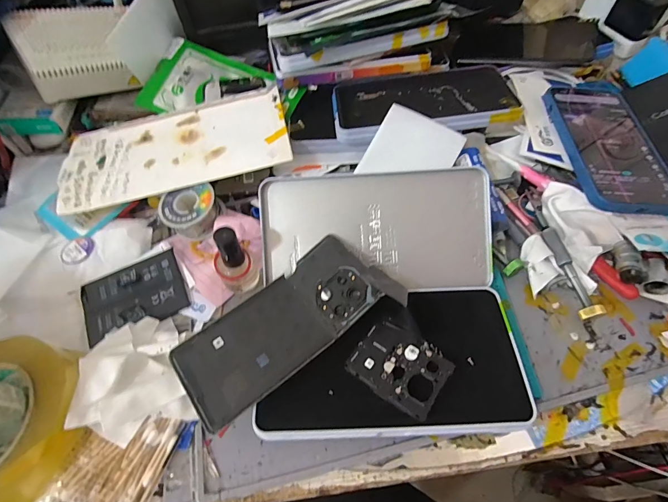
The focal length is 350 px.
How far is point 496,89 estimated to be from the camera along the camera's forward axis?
375 mm

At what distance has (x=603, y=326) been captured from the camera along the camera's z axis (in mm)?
282

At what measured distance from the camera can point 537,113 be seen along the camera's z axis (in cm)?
37.1

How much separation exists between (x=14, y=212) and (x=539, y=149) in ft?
1.76

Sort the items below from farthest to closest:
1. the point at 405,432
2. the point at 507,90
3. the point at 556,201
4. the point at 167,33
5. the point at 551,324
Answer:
1. the point at 167,33
2. the point at 507,90
3. the point at 556,201
4. the point at 551,324
5. the point at 405,432

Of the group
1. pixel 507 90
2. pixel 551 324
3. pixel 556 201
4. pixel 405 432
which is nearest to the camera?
pixel 405 432

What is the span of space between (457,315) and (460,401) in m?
0.07

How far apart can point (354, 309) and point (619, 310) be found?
22.1 centimetres

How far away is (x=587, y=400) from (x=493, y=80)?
0.32 metres

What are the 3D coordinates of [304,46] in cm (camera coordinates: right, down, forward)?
(-3.1, -21.3, 36.7)

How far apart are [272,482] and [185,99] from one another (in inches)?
15.43

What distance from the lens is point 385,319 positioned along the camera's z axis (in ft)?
0.91

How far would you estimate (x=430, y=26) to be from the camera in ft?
1.22

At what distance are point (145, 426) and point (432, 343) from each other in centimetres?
21.6

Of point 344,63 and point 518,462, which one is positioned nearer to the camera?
point 518,462

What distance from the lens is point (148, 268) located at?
0.32 metres

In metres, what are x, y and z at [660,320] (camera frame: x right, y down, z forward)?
(0.262, 0.056, 0.282)

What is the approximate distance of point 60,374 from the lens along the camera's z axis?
0.25 meters

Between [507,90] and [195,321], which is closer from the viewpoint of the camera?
[195,321]

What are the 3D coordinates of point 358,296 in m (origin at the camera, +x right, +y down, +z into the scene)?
(0.019, 0.035, 0.272)

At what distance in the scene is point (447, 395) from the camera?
0.24 metres

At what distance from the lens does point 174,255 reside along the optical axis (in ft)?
1.08

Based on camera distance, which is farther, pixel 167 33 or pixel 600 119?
pixel 167 33
